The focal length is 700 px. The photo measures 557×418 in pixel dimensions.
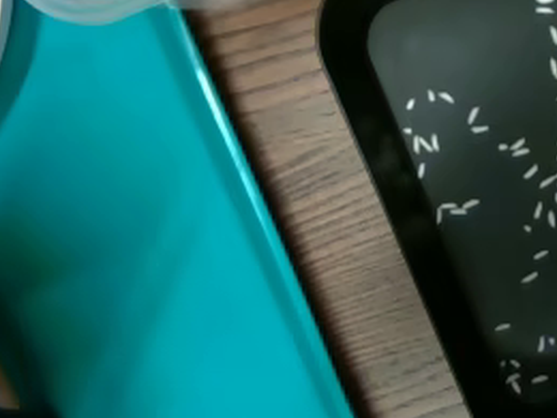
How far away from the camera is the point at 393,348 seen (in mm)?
274

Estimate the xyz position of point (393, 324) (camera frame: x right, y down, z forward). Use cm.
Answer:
(4.6, 4.6, 27.3)

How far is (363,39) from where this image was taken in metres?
0.252

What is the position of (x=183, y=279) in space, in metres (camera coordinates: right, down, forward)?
(-0.036, 0.028, 0.289)

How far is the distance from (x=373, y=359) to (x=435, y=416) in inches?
1.39

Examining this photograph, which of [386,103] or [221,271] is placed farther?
[221,271]

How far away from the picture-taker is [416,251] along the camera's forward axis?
25.9cm

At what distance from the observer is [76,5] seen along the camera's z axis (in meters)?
0.177

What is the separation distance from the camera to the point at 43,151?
0.293 m

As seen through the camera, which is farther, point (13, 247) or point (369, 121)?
point (13, 247)

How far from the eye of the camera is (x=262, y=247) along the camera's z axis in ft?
0.909

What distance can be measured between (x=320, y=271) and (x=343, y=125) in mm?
58

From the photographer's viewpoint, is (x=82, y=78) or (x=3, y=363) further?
(x=3, y=363)

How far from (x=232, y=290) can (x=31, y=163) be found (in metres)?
0.092

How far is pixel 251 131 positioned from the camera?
0.274 m

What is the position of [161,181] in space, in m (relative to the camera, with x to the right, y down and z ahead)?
(-0.043, -0.010, 0.283)

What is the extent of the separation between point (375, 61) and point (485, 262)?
0.281ft

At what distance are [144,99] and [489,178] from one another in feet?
0.436

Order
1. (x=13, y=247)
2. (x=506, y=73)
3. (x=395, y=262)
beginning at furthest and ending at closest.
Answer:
1. (x=13, y=247)
2. (x=395, y=262)
3. (x=506, y=73)

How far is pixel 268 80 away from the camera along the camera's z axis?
26.9 centimetres

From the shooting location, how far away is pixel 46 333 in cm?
30.8

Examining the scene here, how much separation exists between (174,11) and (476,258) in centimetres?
14.1

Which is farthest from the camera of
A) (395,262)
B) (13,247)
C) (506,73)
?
(13,247)
